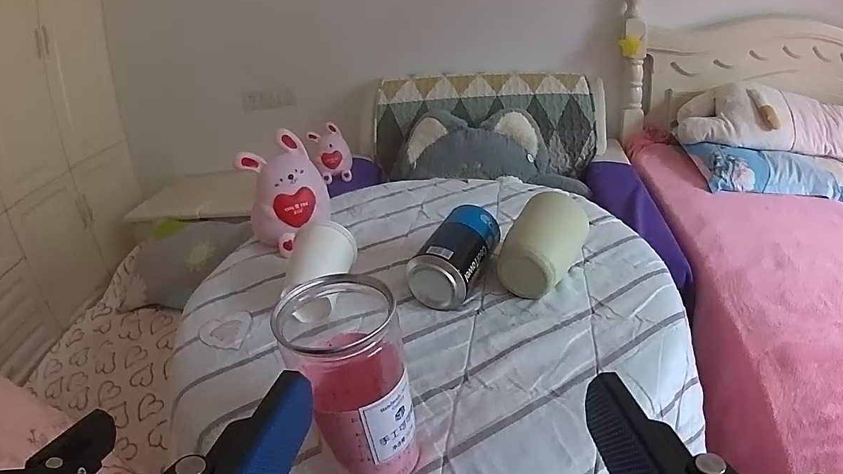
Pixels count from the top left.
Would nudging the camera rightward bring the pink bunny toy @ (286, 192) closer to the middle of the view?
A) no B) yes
A) no

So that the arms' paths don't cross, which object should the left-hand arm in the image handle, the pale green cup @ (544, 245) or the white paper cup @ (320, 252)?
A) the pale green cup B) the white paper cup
B) the white paper cup

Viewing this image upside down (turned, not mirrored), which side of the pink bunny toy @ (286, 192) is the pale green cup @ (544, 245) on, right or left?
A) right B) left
B) left

